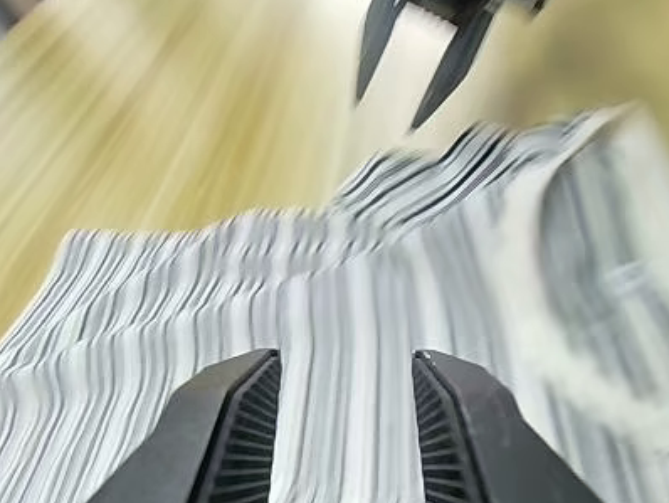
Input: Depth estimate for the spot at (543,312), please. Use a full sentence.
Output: The depth of the spot at (543,312) is 8.6 in.
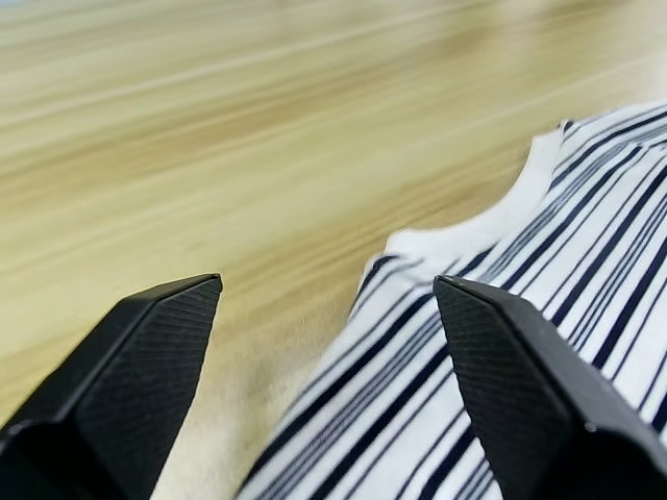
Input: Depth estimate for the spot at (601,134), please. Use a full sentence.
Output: The depth of the spot at (601,134) is 7.9 in.
